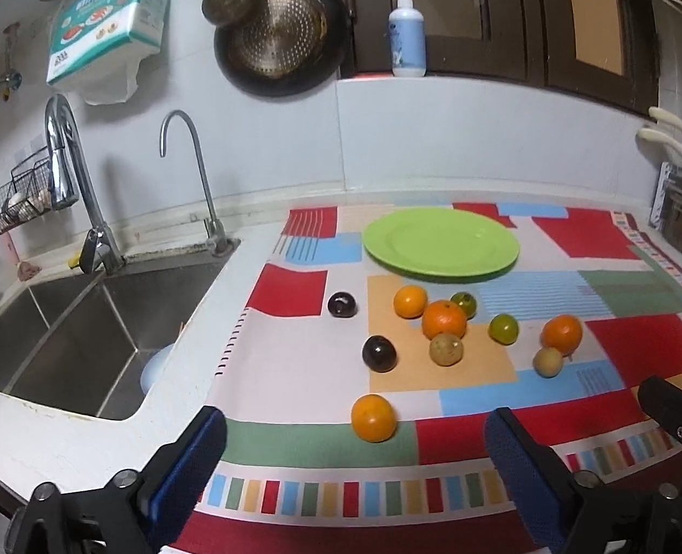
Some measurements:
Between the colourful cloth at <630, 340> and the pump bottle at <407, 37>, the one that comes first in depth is the colourful cloth.
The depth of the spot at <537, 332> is 284 mm.
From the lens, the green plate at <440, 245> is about 450 mm away.
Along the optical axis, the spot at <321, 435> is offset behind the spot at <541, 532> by 167 mm.
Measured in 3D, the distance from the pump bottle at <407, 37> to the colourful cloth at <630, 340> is 539 mm.
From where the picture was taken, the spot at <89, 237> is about 469 mm away.
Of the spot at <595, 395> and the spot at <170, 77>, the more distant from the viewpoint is the spot at <170, 77>.
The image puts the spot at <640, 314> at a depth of 283 mm.
